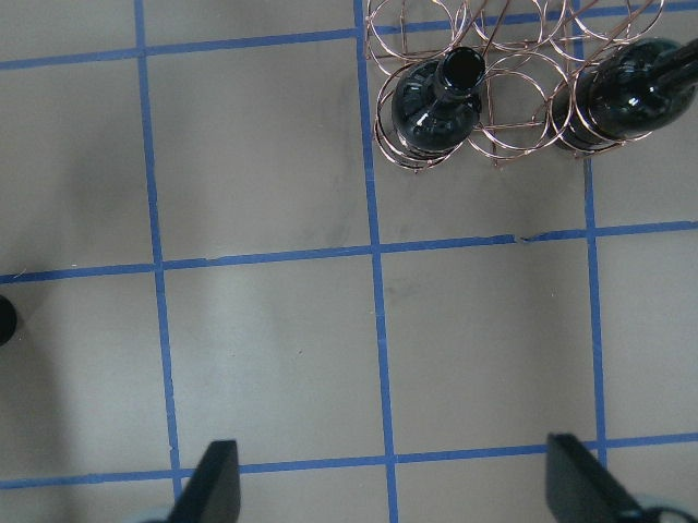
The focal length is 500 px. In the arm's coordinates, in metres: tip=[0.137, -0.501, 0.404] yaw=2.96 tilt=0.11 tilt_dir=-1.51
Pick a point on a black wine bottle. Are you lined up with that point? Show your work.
Black wine bottle: at (640, 87)
Going straight down, the gripper lands at: (373, 318)
Error right in the image: about 0.202 m
Error up in the image: about 0.190 m
Image right, in the arm's axes = (cos(yaw), sin(yaw)) = (cos(2.96), sin(2.96)) = (-0.984, 0.181)
Image up, in the arm's axes = (-sin(yaw), cos(yaw)) = (-0.181, -0.984)
Move = error right * image right + error up * image up = 0.202 * (-0.984, 0.181) + 0.190 * (-0.181, -0.984) = (-0.233, -0.150) m
New position = tip + move = (0.137, -0.501) + (-0.233, -0.150) = (-0.096, -0.651) m
Length of the move = sqrt((-0.233)^2 + (-0.150)^2) = 0.277 m
Lined up (within 0.02 m)? 0.277 >= 0.02, so no
